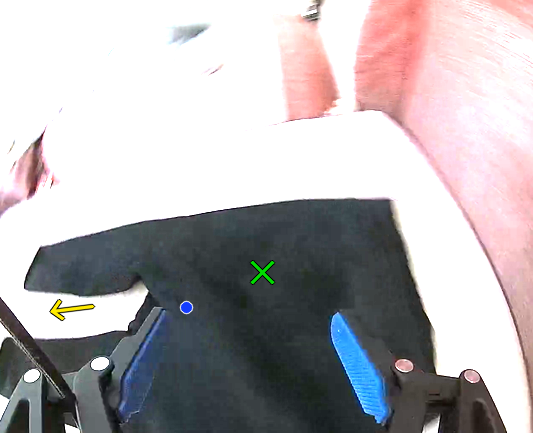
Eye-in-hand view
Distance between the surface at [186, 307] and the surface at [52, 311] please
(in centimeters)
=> 23cm.
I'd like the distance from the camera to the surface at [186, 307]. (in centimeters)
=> 24cm.
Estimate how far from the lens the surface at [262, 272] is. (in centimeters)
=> 26cm.
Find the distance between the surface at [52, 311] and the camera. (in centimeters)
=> 26cm.
